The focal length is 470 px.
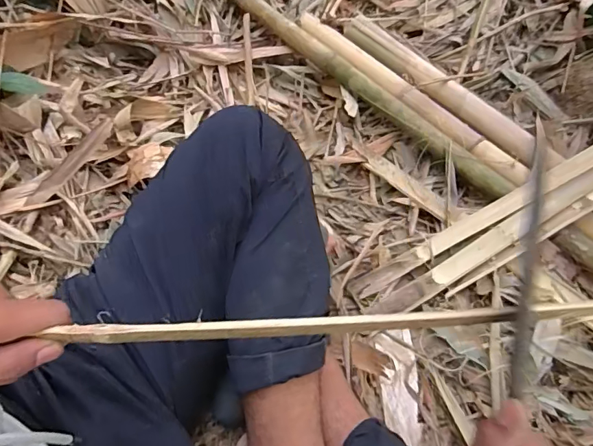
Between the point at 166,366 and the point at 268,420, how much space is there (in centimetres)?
11.6

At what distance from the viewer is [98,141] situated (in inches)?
26.06

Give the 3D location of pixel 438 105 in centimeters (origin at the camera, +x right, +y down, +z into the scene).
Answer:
(23.9, -19.6, 77.0)

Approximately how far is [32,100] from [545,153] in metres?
0.762

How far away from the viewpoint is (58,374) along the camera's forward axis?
0.430m

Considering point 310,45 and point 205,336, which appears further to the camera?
point 310,45

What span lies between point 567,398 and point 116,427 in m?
0.573

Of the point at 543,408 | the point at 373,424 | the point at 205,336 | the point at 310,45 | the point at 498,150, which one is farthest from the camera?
the point at 310,45

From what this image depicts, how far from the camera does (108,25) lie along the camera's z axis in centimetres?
78.6

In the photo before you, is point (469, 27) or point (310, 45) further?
point (469, 27)

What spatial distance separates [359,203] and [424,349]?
24.6 cm

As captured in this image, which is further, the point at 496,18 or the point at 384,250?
the point at 496,18

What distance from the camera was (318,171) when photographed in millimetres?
766

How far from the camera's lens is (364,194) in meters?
0.754

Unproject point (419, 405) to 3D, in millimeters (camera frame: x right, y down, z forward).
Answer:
(159, 236, 598)

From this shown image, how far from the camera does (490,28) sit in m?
0.910

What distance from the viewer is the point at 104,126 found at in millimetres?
660

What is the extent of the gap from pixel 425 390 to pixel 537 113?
0.513 m

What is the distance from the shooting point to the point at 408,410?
58.6 cm

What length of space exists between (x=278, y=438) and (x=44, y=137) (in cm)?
51.6

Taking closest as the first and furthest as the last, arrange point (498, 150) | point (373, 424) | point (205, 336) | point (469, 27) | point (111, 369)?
point (205, 336) → point (111, 369) → point (373, 424) → point (498, 150) → point (469, 27)

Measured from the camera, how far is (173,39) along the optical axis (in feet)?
2.743

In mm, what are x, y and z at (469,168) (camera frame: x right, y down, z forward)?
(271, -86, 718)
